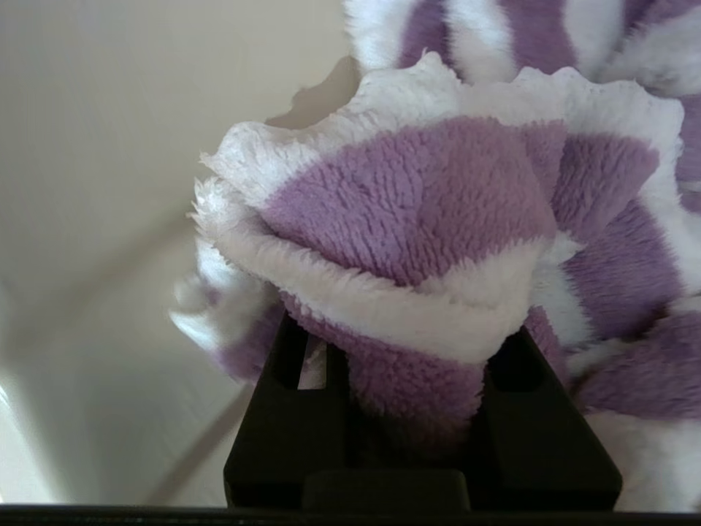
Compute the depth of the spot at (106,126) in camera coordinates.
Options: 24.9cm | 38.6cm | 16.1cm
16.1cm

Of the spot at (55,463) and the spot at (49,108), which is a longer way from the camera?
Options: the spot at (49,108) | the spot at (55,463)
the spot at (55,463)

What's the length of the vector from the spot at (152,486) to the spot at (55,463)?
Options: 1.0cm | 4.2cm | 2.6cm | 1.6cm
4.2cm

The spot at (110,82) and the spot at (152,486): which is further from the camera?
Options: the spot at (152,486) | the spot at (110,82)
the spot at (152,486)

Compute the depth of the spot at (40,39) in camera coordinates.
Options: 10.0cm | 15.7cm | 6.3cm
15.7cm

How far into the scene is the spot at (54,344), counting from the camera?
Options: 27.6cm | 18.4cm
18.4cm

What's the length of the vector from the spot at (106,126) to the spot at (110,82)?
1.5cm

